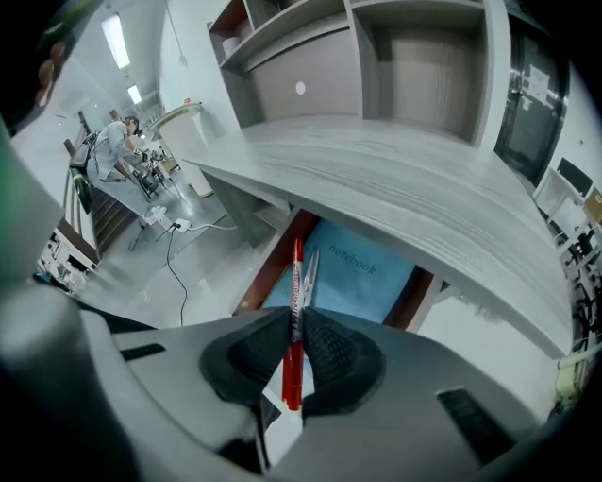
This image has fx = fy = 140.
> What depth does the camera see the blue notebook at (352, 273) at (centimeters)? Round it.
17 centimetres
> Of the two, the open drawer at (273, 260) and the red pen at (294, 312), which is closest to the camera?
the red pen
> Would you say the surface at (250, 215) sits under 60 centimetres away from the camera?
no
